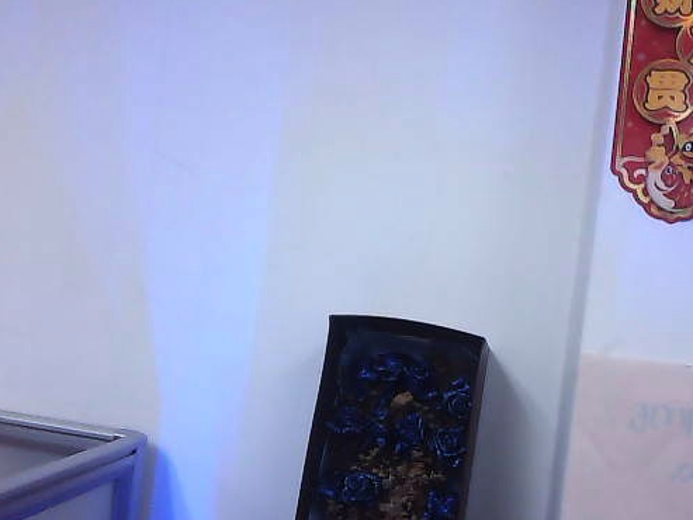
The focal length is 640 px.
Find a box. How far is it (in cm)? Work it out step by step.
Location: (398, 406)
Opposite edges: (305, 463), (466, 487)
Apparent size = √((466 - 305)² + (487 - 463)²) = 163 px
Physical size ≈ 21.4 cm
Depth = focal length × physical size / apparent size = 640 × 21.4 / 163 = 84.0 cm
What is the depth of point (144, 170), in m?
1.01
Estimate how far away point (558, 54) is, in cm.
92.4
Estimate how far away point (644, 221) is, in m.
0.72
